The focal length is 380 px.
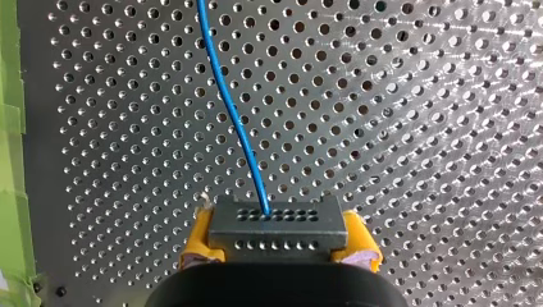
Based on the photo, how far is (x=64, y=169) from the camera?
1.199ft

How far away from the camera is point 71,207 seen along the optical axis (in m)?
0.379

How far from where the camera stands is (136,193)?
0.363m

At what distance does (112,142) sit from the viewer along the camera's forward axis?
0.350 metres

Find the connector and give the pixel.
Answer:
[278, 224]

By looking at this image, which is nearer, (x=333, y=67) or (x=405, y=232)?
(x=333, y=67)

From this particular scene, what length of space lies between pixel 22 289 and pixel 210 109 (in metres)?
0.297

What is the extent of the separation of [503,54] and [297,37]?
6.06 inches

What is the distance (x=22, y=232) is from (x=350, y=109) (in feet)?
1.136

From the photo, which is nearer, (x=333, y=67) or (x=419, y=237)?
(x=333, y=67)

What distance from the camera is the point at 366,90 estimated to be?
12.25 inches

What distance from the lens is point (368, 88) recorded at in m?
0.312

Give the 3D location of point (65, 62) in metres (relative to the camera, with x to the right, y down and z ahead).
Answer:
(-0.178, -0.088, 0.333)

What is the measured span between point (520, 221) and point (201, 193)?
0.903 feet

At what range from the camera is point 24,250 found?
0.400 metres

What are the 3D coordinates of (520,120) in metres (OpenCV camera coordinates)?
(0.192, -0.034, 0.300)

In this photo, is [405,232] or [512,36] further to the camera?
[405,232]

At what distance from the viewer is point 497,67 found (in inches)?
11.45
